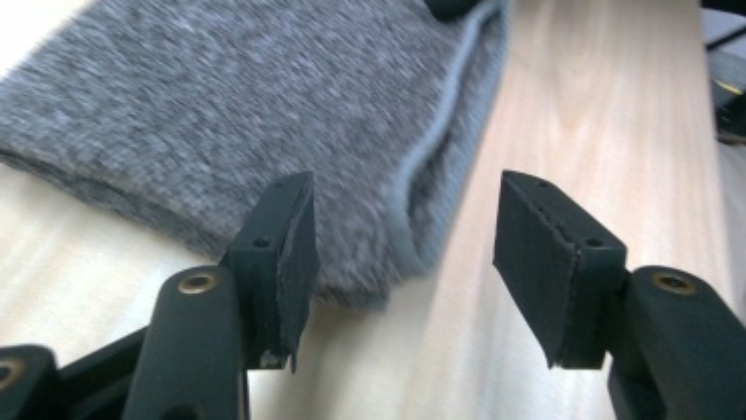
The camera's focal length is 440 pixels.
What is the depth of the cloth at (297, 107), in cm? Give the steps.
Real size ≈ 14.5 cm
Opposite edges: (64, 28), (467, 166)
Size in the image = √((467 − 64)² + (166 − 28)²) = 426 px
Distance = focal length × real size / size in the image = 440 × 14.5 / 426 = 15.0 cm
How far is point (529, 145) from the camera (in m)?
0.18
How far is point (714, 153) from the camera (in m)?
0.20
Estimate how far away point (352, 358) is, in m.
0.13
